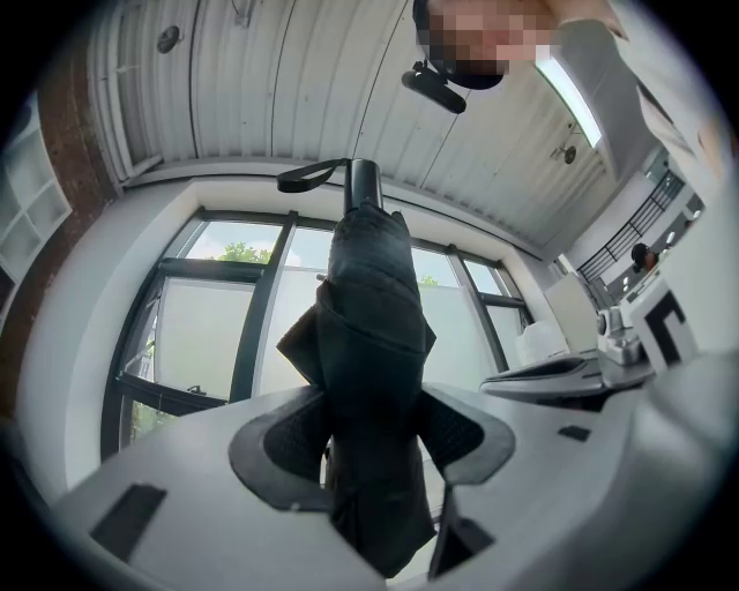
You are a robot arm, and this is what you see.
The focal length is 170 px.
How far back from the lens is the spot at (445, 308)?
131 cm or so.
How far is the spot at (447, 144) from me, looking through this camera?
115 cm or so.
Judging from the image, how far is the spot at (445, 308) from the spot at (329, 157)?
Just about 159 cm.
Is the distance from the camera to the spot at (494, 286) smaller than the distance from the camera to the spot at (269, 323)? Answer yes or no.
No
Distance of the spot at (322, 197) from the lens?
About 127 cm from the camera.
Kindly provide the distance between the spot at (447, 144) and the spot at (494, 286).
Estimated: 162 cm.
